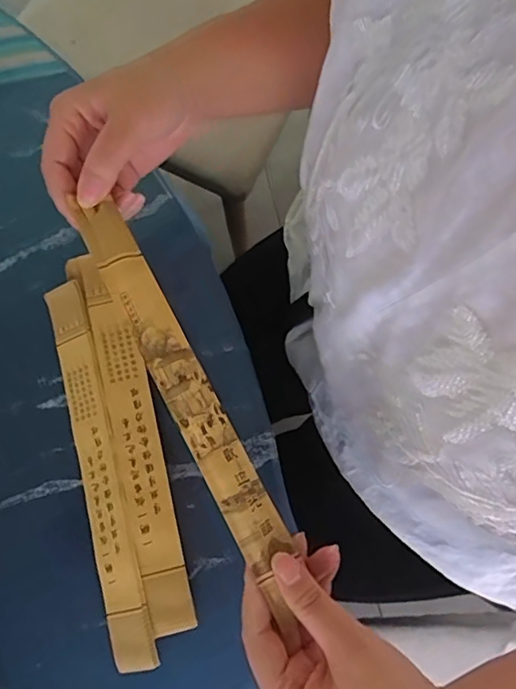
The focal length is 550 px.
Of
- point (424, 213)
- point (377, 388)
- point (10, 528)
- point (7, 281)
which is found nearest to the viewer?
point (424, 213)

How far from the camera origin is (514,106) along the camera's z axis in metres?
0.22

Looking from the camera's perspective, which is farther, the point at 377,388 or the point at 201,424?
the point at 377,388

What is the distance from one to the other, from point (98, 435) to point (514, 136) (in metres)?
0.30

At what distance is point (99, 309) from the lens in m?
0.40

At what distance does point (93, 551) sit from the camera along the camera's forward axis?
371mm

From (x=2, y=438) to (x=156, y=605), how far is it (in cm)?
16.1

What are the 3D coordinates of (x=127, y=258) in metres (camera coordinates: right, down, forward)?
(-0.073, -0.048, 0.308)

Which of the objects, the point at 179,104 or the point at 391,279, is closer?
the point at 391,279

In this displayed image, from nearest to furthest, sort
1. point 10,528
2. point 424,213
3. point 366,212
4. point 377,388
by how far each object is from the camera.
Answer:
point 424,213 < point 366,212 < point 377,388 < point 10,528

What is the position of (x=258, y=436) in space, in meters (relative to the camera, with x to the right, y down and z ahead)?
(0.000, 0.066, 0.395)

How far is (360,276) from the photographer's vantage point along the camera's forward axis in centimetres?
31.8

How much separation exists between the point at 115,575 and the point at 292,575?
0.14 m

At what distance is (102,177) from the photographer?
30.6cm

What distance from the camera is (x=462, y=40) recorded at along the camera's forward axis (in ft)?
0.79

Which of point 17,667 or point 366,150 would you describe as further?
point 17,667

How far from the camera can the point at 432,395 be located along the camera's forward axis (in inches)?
11.43

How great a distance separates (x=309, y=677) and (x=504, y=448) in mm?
146

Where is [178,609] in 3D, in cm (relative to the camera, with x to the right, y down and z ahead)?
(-5.0, 16.8, 35.1)

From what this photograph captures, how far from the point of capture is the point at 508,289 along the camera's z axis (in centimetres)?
24.1

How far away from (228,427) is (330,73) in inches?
8.65

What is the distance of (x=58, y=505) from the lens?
0.39m
